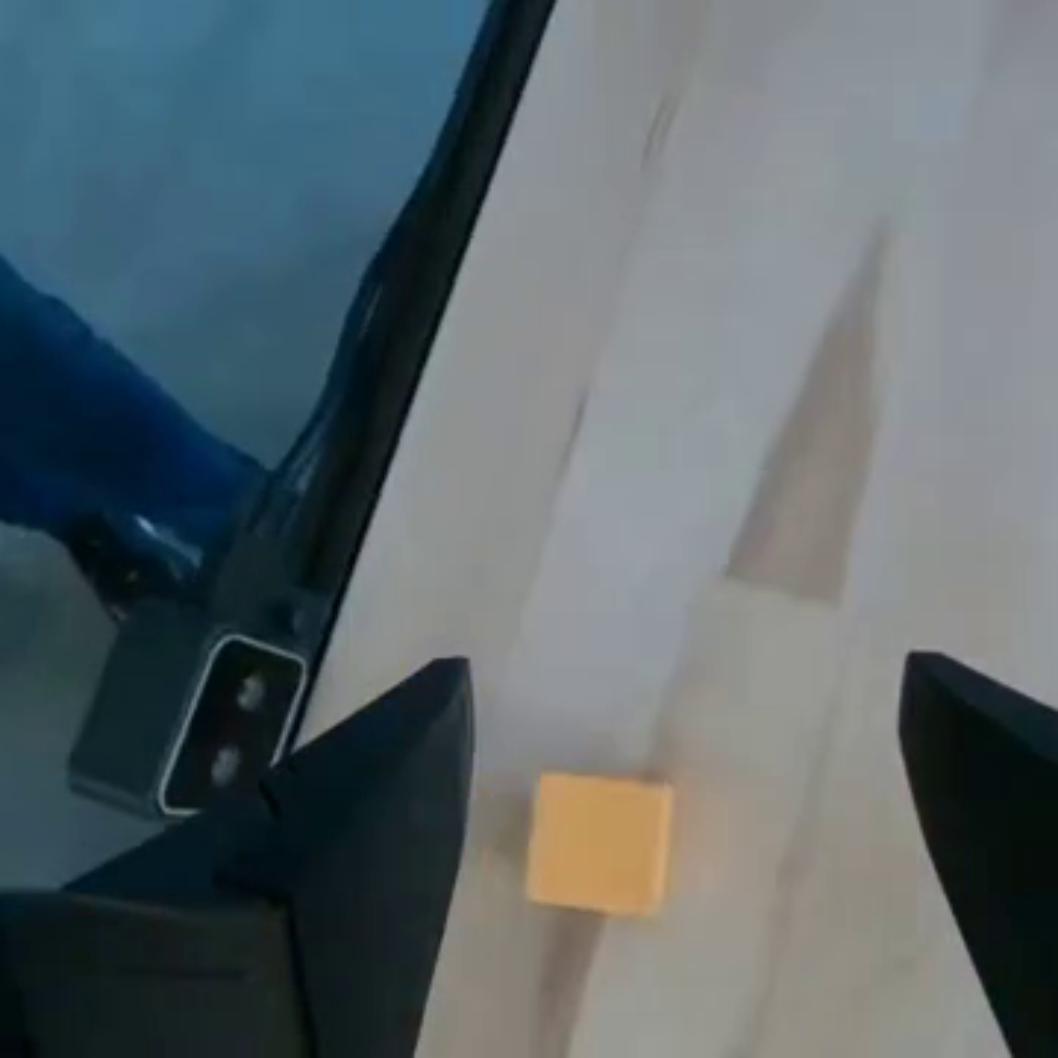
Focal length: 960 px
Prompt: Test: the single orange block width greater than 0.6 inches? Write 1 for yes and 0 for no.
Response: 1

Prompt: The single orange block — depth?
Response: 8.6 inches

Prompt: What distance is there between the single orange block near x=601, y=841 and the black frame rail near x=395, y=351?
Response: 6.2 inches

